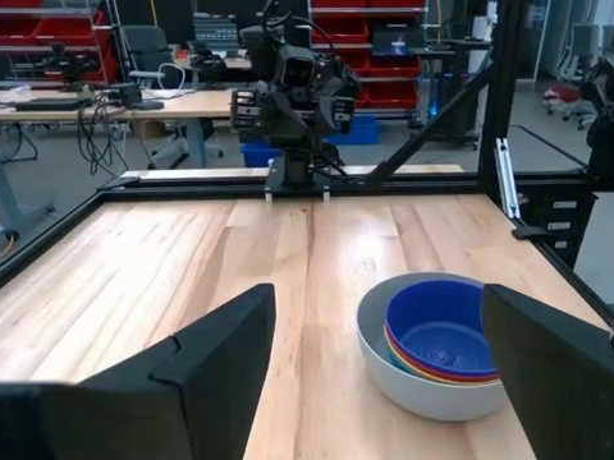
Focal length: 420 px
- Give the depth of point column 441, row 152 relative to the camera. Tell me briefly.
- Depth: 146.4 inches.
- Camera-to-point column 326, row 270 range? Tell me briefly.
- I'd say 22.4 inches.
- Find which of point column 191, row 239 and point column 243, row 21 lies farther from the camera. Tell me briefly.
- It's point column 243, row 21.
- Would point column 297, row 100 be more than 10 inches from the camera in this shot? True or false?
- true
